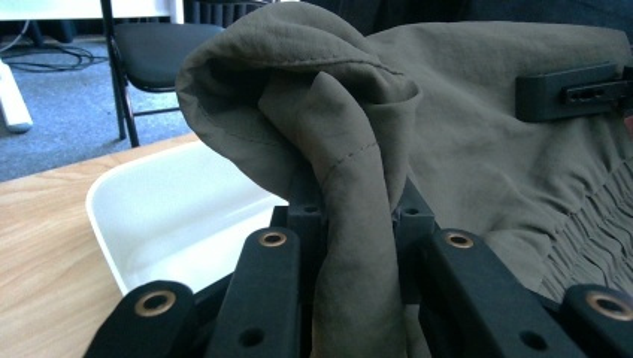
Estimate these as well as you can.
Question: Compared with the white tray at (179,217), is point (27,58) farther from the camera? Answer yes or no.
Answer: Yes.

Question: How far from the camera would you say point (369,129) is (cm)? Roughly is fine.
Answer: 8

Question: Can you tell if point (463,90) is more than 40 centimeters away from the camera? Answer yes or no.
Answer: No.

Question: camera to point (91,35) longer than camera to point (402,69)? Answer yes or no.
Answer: Yes.

